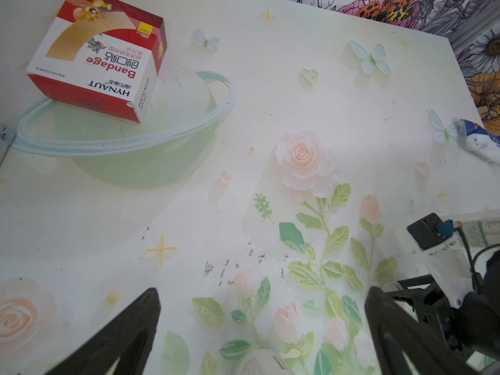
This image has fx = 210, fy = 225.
Q1. How big is the sideways gap from the hand to the red-and-white box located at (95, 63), and which way?
Options: right by 19.7 cm | left by 19.7 cm
A1. left by 19.7 cm

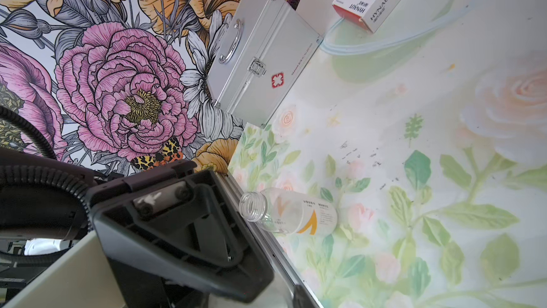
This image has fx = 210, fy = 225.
Q2. How big is the sideways gap from the hand to the bottle located at (287, 212), and which way?
Options: right by 5.4 cm | left by 5.4 cm
A2. right by 5.4 cm

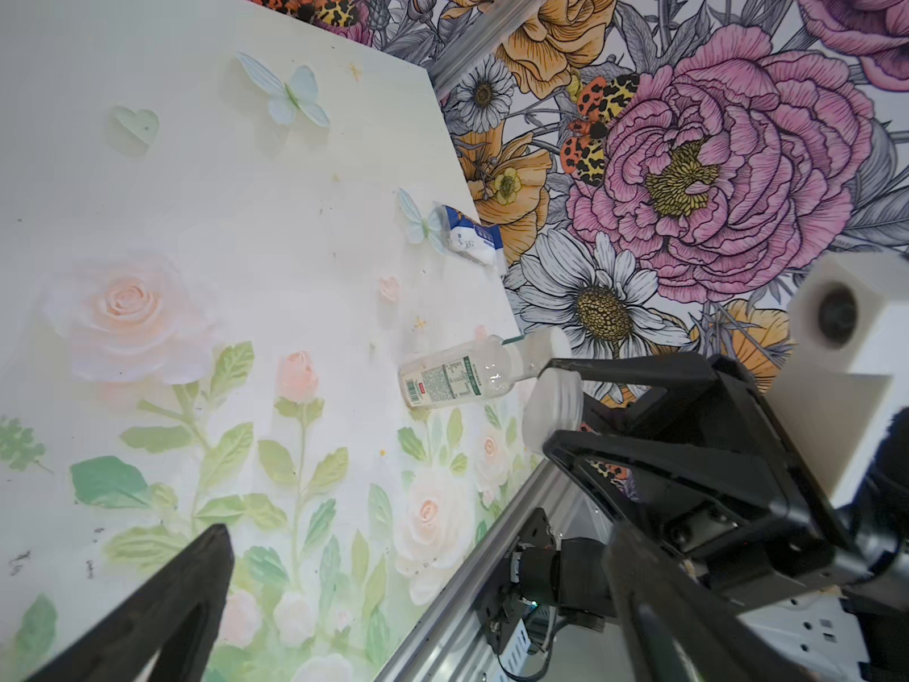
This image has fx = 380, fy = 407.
Q3. How big is the sideways gap from the hand to the bottle located at (475, 370), and which way?
Options: left by 5.3 cm | right by 5.3 cm
A3. right by 5.3 cm

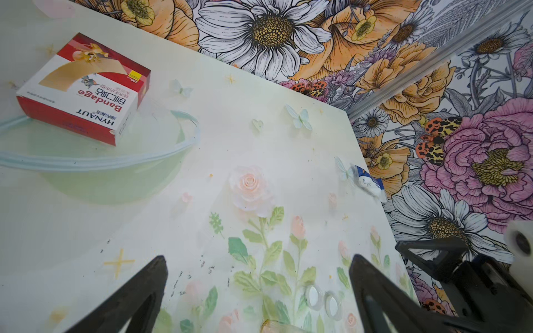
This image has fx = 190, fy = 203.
Q4. How big is the sideways gap from the hand to the red-and-white box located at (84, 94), and which way?
Options: left by 24.3 cm | right by 24.3 cm
A4. left by 24.3 cm

